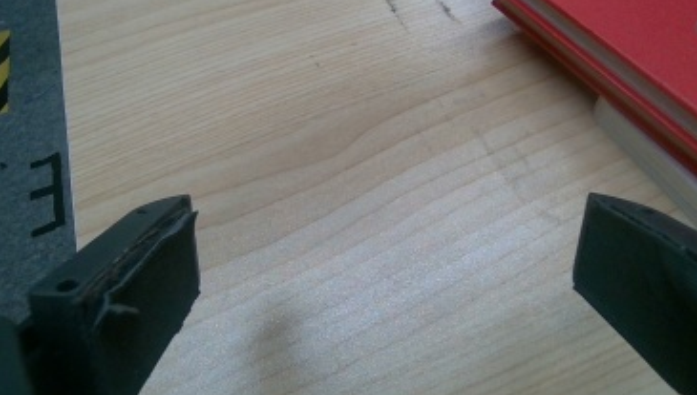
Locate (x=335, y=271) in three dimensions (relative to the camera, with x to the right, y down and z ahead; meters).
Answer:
(-0.004, 0.024, 0.134)

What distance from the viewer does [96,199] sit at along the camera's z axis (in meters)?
0.153

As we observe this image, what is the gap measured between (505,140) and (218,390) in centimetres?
12.5

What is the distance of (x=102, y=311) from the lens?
0.061 meters

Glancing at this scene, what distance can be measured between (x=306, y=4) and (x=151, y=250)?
15.6 cm

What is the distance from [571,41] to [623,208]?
8.5 cm

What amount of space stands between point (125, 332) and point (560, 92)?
161 mm

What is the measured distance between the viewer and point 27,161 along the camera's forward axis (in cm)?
93.7

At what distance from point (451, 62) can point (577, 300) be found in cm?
10.1

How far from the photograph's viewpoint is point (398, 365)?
0.393 feet

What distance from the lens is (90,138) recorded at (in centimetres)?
16.6

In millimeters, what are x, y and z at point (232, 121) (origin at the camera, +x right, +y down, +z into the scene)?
(-47, -31, 164)

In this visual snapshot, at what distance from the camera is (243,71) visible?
6.92 inches

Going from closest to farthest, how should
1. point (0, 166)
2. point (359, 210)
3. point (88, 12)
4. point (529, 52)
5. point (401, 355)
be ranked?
point (401, 355) → point (359, 210) → point (529, 52) → point (88, 12) → point (0, 166)

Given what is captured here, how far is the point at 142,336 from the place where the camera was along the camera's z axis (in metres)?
0.072

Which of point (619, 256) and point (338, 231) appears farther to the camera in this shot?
point (338, 231)

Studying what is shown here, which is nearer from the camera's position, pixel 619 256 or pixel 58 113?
pixel 619 256

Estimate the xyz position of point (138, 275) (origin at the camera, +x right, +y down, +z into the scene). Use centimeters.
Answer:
(-3.6, 1.3, 6.9)

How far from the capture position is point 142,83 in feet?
0.583

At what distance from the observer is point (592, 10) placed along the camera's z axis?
135 millimetres

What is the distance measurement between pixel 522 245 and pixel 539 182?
25 millimetres

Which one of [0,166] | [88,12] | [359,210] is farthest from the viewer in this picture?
[0,166]

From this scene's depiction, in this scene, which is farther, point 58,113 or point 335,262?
point 58,113
